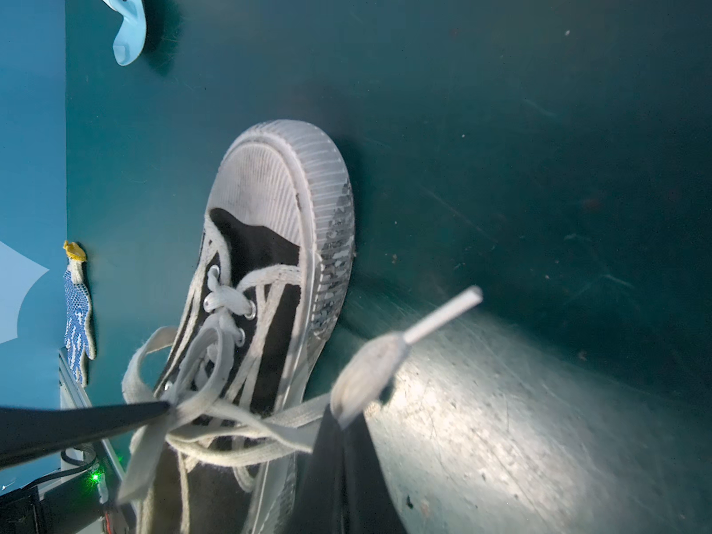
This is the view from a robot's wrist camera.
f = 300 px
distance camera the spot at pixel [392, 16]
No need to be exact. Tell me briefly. About 132 mm.
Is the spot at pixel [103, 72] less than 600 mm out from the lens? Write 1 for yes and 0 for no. 1
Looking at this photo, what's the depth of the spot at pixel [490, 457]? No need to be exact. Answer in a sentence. I'd estimate 132 mm.
